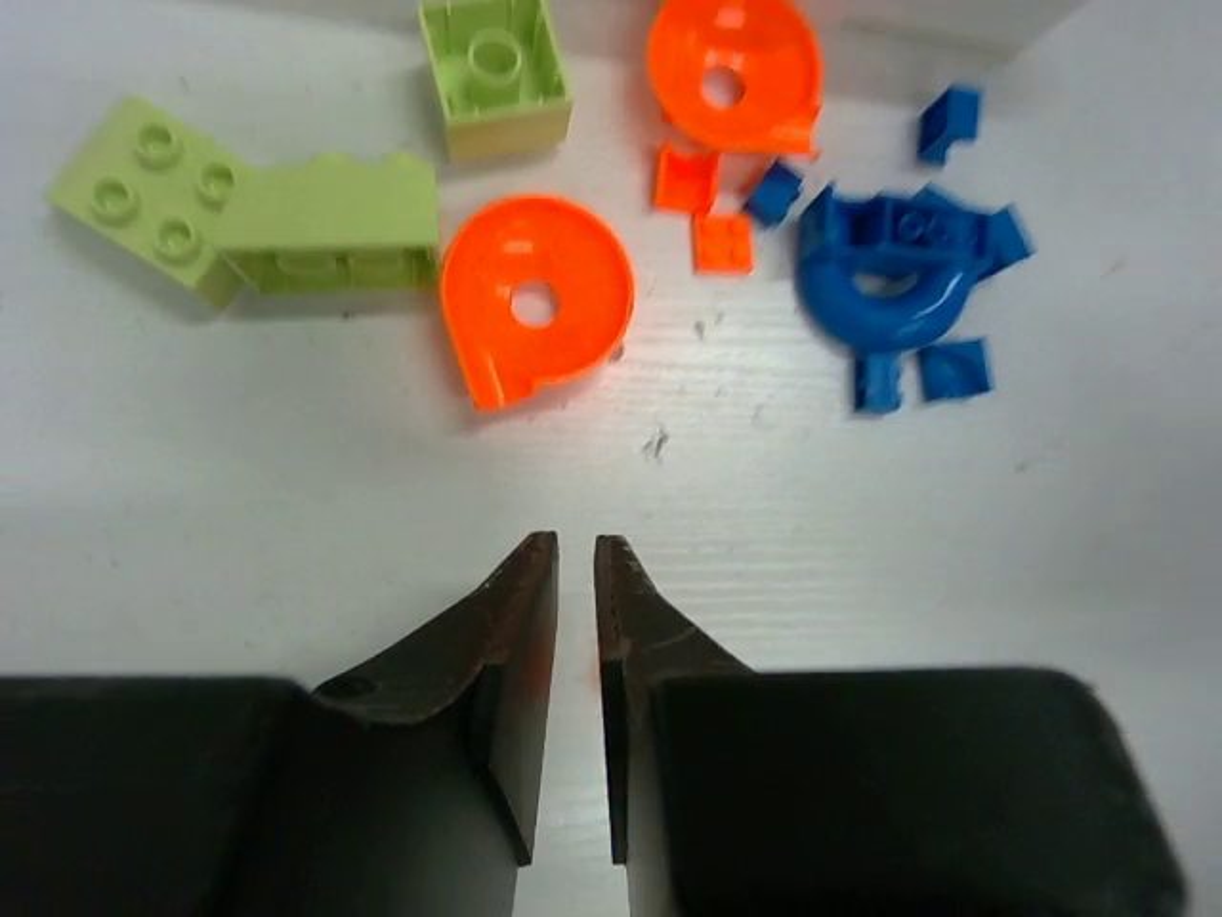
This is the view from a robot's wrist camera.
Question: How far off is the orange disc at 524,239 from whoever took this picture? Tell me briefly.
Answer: In camera coordinates, the orange disc at 524,239 has a depth of 186 mm.

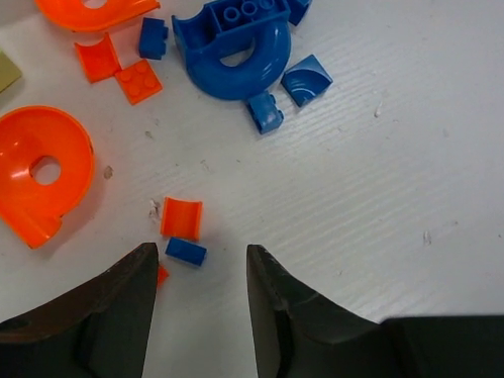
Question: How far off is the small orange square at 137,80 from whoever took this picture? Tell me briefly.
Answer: In camera coordinates, the small orange square at 137,80 has a depth of 177 mm.

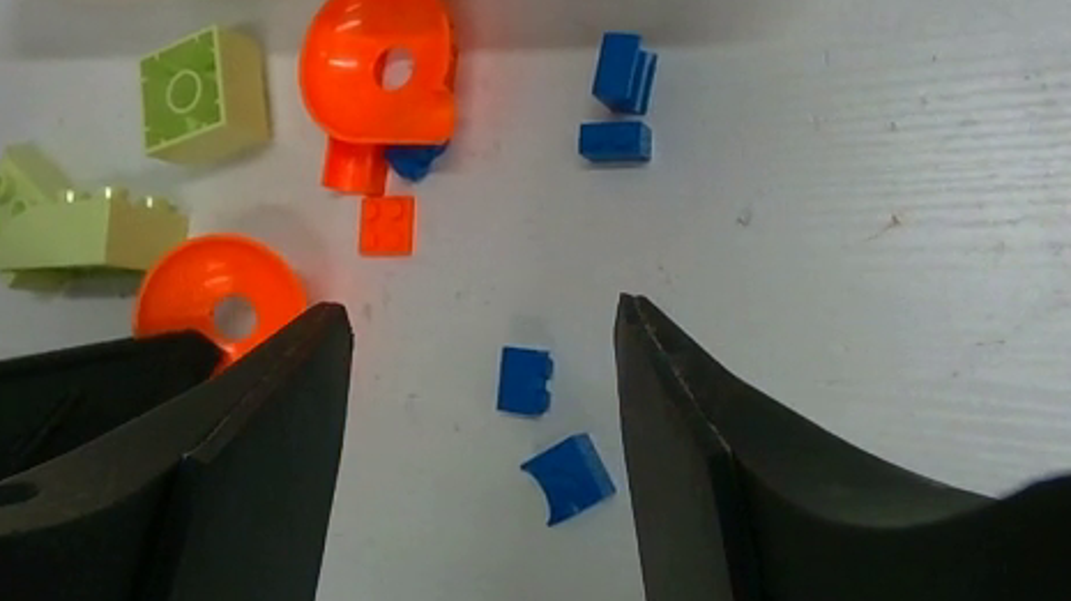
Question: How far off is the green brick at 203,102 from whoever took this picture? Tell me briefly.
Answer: In camera coordinates, the green brick at 203,102 has a depth of 264 mm.

